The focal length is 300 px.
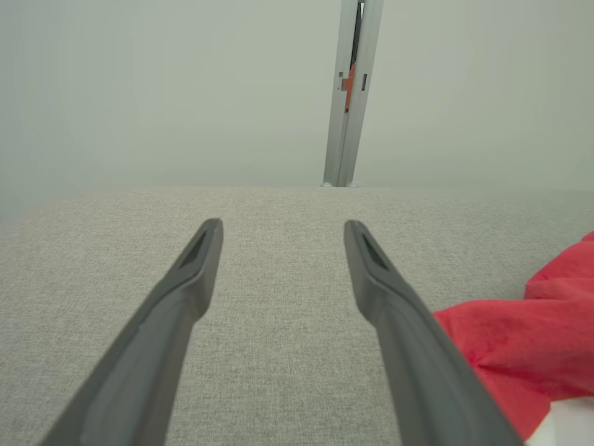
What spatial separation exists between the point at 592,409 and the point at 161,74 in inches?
30.47

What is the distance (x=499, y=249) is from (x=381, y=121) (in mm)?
466

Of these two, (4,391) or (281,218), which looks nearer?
(4,391)

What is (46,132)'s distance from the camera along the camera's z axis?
0.65m

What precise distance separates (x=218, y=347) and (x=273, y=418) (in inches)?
2.41

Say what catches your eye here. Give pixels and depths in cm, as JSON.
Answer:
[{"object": "wall", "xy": [122, 93], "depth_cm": 62.6}]

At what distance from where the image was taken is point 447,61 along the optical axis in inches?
25.94

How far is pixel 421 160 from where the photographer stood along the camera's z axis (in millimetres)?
782

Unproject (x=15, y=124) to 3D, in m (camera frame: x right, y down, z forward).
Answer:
(-0.664, -0.231, 0.633)

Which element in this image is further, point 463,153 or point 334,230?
point 463,153

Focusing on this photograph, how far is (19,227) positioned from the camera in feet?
1.13

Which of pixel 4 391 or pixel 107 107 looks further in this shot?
pixel 107 107

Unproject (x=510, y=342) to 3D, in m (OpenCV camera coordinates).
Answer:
(0.124, 0.070, 0.185)

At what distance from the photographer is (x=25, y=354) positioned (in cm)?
19.9

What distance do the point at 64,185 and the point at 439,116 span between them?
949 millimetres

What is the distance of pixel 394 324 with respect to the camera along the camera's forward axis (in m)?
0.07

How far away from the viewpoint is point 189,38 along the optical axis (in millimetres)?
585

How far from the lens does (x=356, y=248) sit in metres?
0.10
